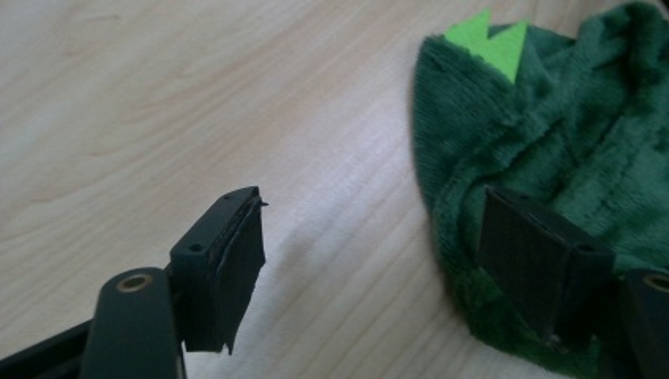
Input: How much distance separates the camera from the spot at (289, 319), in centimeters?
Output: Approximately 13.6 cm.
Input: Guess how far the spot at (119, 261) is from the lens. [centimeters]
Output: Approximately 14.2 cm.
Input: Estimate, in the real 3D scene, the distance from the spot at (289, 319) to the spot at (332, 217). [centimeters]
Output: Approximately 4.5 cm.
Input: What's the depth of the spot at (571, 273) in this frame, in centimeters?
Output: Approximately 6.7 cm.
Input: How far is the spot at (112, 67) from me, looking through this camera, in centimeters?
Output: Approximately 16.6 cm.
